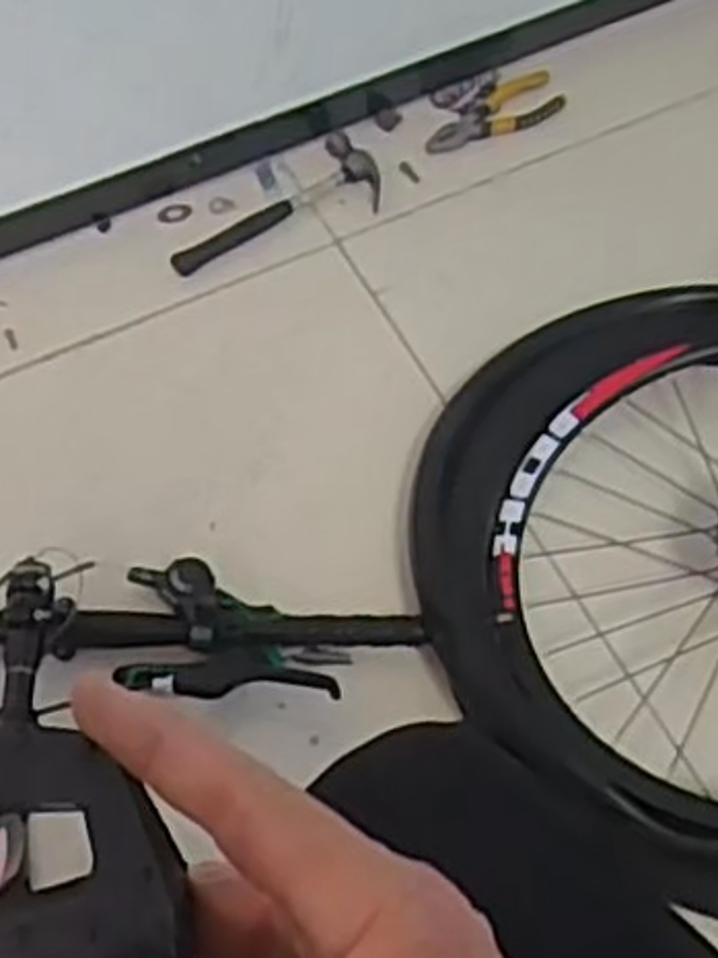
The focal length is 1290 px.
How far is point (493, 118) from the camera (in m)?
1.292
